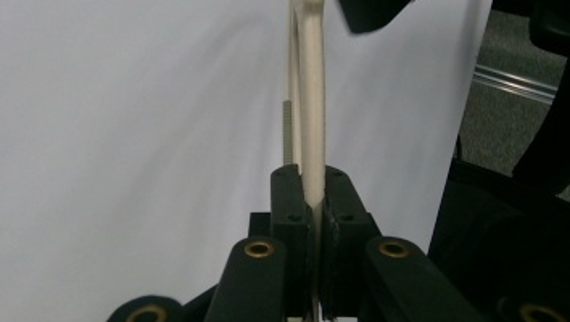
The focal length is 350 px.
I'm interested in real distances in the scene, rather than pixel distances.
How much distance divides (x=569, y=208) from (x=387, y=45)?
242 millimetres

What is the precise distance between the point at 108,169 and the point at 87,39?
0.145 metres

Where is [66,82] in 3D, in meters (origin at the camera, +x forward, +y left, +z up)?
(0.279, 0.178, 0.064)

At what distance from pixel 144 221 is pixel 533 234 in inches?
13.00

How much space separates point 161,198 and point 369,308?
0.182 m

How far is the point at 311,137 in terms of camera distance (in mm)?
85

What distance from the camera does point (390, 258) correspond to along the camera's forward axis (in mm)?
68

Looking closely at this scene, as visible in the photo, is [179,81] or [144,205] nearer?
[144,205]

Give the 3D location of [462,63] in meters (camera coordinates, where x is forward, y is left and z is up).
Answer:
(0.299, -0.148, 0.081)

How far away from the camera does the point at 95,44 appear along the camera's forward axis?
30.4 centimetres

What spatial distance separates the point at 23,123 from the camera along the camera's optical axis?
0.255 meters

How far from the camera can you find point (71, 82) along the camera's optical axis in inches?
10.97

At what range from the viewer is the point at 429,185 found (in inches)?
9.32

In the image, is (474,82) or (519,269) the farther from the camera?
(474,82)

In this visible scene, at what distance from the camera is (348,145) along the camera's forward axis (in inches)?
9.93

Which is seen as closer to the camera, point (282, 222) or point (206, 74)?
point (282, 222)

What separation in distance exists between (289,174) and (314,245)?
24 millimetres

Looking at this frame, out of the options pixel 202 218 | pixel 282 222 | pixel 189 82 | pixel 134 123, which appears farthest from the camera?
pixel 189 82

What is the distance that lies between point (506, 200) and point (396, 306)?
371 millimetres

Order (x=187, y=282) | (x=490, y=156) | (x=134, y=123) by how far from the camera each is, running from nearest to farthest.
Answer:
(x=187, y=282) < (x=134, y=123) < (x=490, y=156)

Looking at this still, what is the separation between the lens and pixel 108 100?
27.0cm

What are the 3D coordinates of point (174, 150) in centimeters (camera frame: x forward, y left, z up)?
(24.7, 7.9, 0.7)

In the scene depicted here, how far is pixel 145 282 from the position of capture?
197mm
